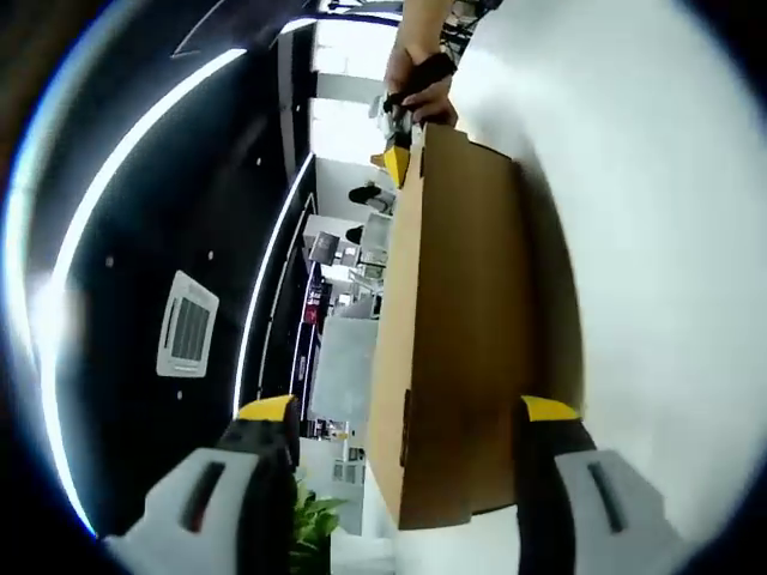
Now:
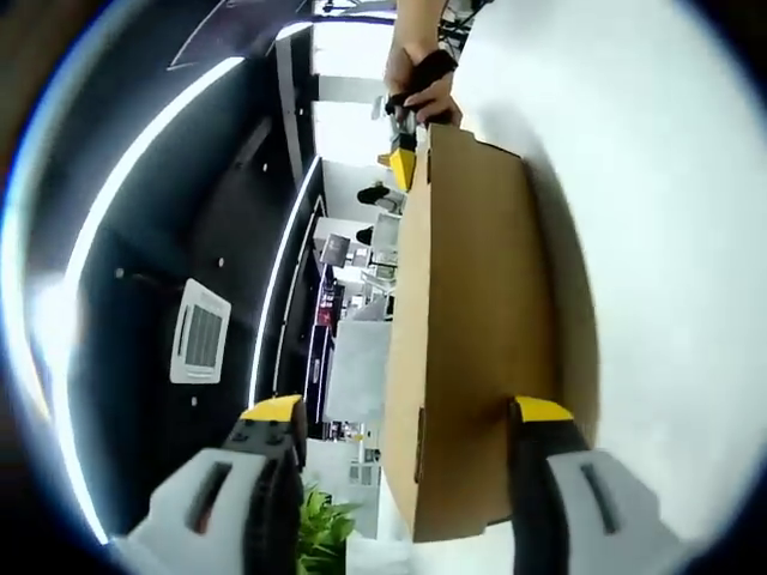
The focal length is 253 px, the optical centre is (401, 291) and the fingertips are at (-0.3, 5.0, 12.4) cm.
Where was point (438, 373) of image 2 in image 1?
[423, 372]
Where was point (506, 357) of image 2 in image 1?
[491, 357]
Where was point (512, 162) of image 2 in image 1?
[503, 163]
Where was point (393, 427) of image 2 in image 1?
[379, 423]
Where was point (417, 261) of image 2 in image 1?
[406, 256]
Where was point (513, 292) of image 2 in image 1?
[501, 290]
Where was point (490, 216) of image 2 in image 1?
[481, 214]
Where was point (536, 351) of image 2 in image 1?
[522, 350]
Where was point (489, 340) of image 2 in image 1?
[475, 339]
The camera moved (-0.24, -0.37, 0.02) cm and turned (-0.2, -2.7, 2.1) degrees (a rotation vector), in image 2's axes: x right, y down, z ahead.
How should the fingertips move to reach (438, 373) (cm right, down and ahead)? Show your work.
Match in image 1: (423, 372)
Lens distortion: small
Without the rotation = (423, 372) rotated by (0.2, 2.7, -2.1) degrees = (438, 370)
Disparity in y = 370 - 373 = -3 px, too small to triangulate
Depth by eye ≈ 12.3 cm
Right of the camera ≈ 1.9 cm
Down from the camera ≈ 4.2 cm
Offset = (right, down, depth) - fingertips = (1.9, 4.2, 12.3) - (-0.3, 5.0, 12.4) = (2.2, -0.8, -0.1) cm
Between the fingers? maybe
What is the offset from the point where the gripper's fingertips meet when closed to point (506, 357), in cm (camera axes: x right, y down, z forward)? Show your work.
Match in image 1: (491, 357)
Lens distortion: small
Without the rotation = (491, 357) rotated by (0.2, 2.7, -2.1) degrees = (507, 354)
Disparity in y = 354 - 357 = -3 px, too small to triangulate
Depth by eye ≈ 13.3 cm
Right of the camera ≈ 6.0 cm
Down from the camera ≈ 3.8 cm
Offset = (right, down, depth) - fingertips = (6.0, 3.8, 13.3) - (-0.3, 5.0, 12.4) = (6.3, -1.2, 0.9) cm
Between the fingers? no
